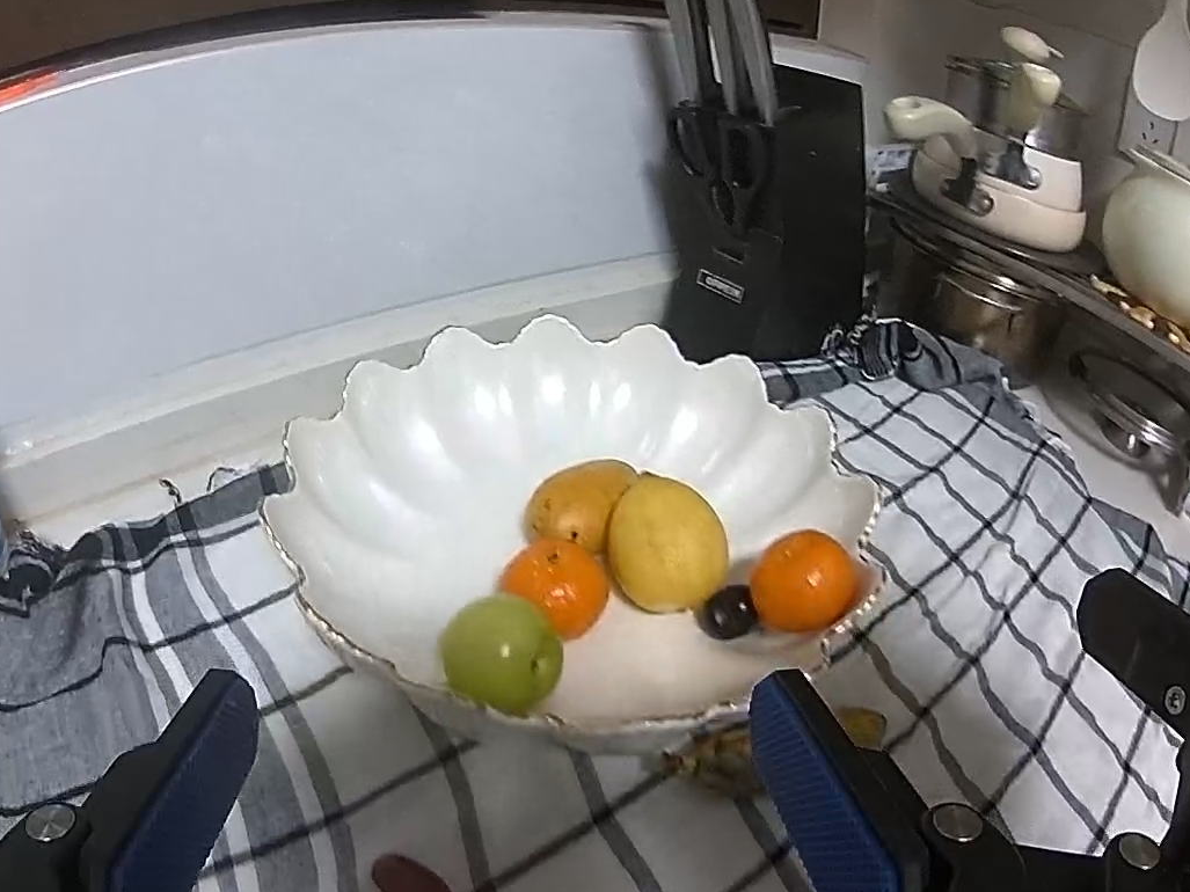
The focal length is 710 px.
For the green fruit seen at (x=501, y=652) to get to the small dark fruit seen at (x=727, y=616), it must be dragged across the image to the right.
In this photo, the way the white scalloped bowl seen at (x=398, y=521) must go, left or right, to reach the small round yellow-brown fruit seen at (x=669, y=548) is right.
